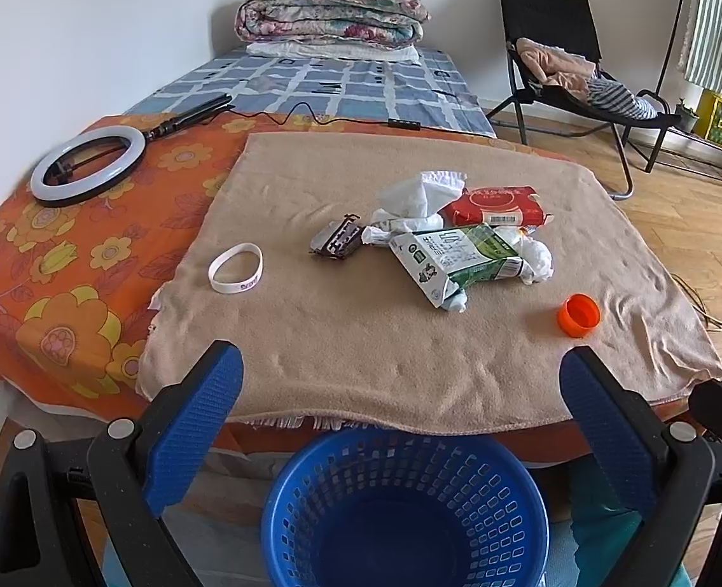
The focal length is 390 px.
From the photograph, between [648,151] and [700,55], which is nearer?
[700,55]

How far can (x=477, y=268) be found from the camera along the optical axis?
375 millimetres

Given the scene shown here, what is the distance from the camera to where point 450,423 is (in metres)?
0.314

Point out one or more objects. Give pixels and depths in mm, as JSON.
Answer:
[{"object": "red pack", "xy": [494, 207], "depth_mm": 492}, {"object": "blue basket", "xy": [404, 535], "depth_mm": 474}, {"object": "green carton", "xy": [453, 257], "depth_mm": 385}, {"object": "tan towel", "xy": [332, 344], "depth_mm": 361}, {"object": "dark wrapper", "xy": [337, 239], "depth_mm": 444}, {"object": "white wristband", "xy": [236, 268], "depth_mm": 416}]

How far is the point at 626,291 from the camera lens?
428 mm

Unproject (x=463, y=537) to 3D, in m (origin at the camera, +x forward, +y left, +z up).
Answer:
(0.442, -0.126, -0.335)

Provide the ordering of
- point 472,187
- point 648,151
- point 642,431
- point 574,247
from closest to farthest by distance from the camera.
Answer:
point 642,431
point 574,247
point 472,187
point 648,151

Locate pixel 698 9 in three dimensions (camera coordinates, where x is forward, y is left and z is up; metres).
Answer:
(0.937, -1.593, 1.284)

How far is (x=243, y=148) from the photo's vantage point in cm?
63.7

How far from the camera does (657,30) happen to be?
1.321 metres

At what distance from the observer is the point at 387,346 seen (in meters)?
0.363

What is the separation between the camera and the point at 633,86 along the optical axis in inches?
61.75

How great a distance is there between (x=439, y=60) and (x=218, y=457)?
62.98 inches

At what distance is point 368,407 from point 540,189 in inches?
19.14

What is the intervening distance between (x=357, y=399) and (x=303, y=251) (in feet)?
0.637

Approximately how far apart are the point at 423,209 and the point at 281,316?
0.183 m

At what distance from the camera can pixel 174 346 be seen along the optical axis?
338 mm

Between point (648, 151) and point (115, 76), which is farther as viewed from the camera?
point (648, 151)
